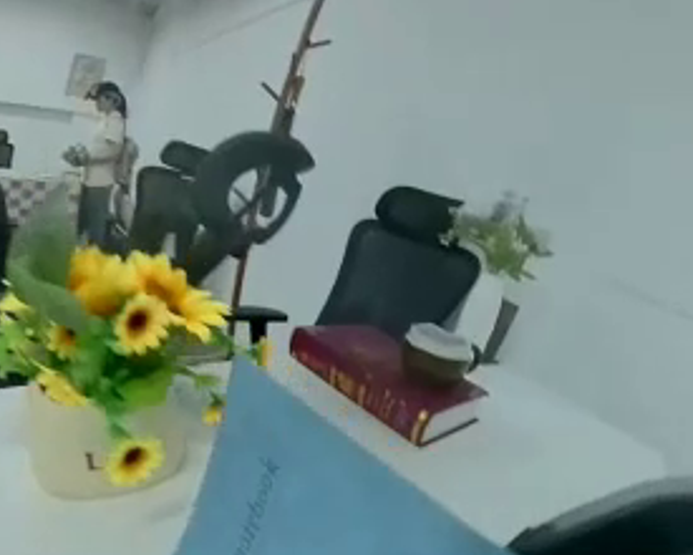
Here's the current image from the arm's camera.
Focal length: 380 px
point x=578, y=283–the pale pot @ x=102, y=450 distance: 1084mm.
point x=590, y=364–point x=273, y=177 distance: 902mm.
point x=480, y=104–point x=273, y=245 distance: 1229mm.
